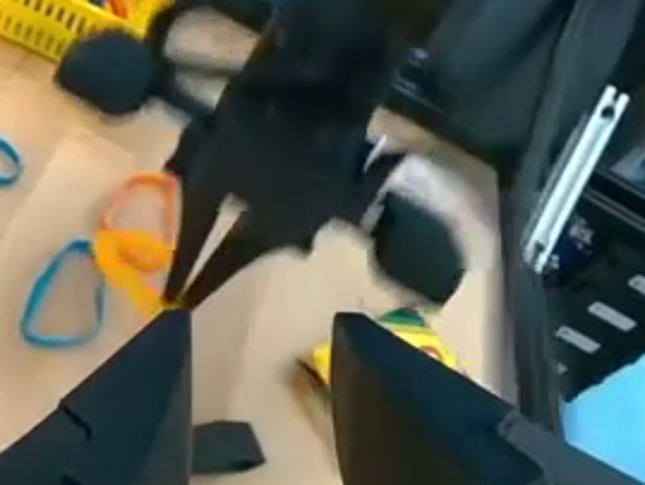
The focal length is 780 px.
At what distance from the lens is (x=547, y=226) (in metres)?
0.649

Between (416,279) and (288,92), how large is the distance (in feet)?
0.306

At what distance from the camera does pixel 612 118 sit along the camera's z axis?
0.650 metres

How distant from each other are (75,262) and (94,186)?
59 millimetres

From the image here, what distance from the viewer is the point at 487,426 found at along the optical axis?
0.252ft

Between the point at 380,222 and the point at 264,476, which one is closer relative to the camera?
the point at 380,222

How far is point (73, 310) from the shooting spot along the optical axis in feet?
1.234

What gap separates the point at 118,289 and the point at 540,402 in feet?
0.957

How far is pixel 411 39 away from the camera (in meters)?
0.258

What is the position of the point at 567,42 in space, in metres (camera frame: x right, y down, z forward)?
(0.072, -0.061, 0.249)

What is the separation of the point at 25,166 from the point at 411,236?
0.731 feet

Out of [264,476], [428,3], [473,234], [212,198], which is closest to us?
[428,3]

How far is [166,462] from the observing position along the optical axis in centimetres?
7.3

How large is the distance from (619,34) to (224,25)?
0.406m

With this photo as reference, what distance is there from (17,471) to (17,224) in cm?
35.7

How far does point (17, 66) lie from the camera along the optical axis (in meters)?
0.458

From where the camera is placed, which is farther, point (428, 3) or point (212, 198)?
point (212, 198)

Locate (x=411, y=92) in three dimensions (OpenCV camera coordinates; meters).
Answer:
(0.072, -0.128, 0.679)

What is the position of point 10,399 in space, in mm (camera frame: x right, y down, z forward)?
(-139, 70, 330)

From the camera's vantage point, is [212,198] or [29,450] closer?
[29,450]

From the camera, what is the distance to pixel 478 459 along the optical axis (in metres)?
0.070

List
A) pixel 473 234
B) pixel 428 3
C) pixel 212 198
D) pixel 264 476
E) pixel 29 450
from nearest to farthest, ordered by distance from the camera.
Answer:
pixel 29 450, pixel 428 3, pixel 212 198, pixel 264 476, pixel 473 234

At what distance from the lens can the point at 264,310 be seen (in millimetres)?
451
